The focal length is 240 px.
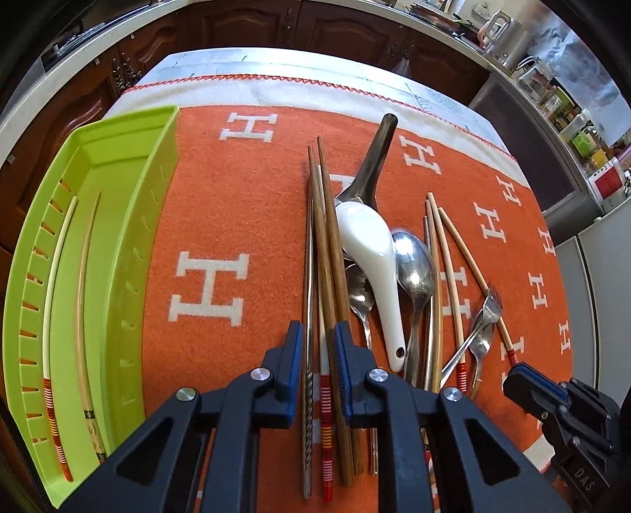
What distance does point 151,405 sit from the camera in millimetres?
102

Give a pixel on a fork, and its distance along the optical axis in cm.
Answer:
[483,320], 15.2 cm

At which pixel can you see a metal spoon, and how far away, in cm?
(414, 272), 15.5 cm

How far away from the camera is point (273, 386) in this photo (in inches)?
3.07

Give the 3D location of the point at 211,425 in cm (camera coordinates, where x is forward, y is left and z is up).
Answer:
(6.4, 3.5, -5.3)

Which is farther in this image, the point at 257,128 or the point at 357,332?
the point at 257,128

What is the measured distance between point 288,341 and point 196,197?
0.120 meters

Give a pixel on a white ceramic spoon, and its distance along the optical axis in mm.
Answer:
(375,252), 144 mm

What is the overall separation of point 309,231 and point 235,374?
0.329 feet

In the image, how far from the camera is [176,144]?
14.6 centimetres

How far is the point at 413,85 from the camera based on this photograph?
1.033ft

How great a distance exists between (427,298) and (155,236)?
0.188m

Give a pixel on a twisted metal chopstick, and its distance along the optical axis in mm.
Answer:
(308, 399), 122 mm

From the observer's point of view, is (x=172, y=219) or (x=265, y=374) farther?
(x=172, y=219)

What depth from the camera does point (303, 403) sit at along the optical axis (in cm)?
12.2

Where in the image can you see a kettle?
[508, 35]

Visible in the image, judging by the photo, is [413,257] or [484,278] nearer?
[413,257]

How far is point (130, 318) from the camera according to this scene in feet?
0.330

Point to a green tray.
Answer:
[94,252]

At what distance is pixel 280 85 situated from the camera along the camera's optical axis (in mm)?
220

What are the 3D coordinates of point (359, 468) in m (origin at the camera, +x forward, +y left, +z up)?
(0.108, -0.027, -0.121)

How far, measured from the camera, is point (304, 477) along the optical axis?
10.3cm

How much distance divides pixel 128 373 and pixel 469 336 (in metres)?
0.225
